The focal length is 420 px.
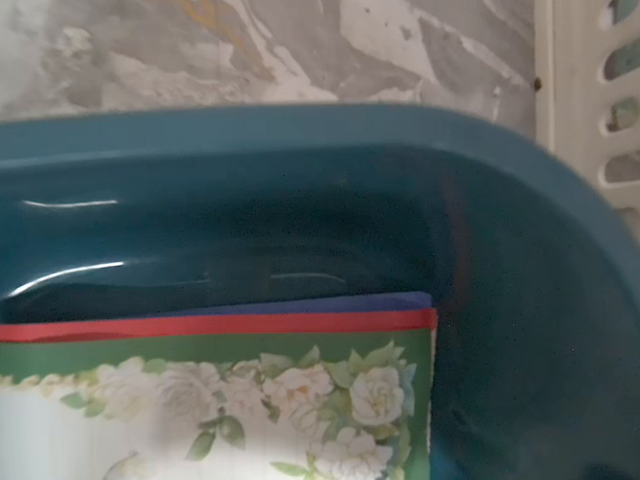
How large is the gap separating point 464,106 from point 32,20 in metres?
0.13

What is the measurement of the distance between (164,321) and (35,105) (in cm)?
6.9

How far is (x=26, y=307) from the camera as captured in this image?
10.7cm

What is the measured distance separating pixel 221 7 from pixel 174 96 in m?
0.03

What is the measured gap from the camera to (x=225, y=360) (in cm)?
10.4

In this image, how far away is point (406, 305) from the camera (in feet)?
0.37

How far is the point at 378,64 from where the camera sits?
0.435 feet

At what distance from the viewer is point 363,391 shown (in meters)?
0.11

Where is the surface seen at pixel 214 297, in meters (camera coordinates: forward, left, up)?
(0.115, 0.031, -0.016)

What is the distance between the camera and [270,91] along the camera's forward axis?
0.13 m

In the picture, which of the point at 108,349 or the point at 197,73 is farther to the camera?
the point at 197,73

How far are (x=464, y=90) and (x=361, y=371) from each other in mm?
86

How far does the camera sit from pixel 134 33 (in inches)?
4.73

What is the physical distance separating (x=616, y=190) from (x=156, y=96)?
125 mm

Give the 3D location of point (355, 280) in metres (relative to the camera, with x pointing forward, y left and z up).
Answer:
(0.121, -0.010, -0.011)

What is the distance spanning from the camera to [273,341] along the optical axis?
106mm

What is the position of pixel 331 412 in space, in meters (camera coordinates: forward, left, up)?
(0.108, -0.003, -0.043)

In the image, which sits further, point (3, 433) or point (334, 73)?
point (334, 73)

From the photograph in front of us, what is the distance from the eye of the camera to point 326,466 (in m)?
0.11
